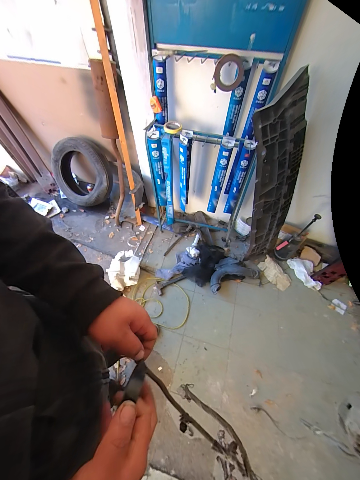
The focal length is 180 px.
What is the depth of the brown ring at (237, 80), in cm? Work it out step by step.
Endpoints: (228, 53), (228, 92)
True size ≈ 17.5 cm
Size in the image = 92 - 53 = 39 px
Depth = focal length * true size / size in the image = 180 * 17.5 / 39 = 80.8 cm
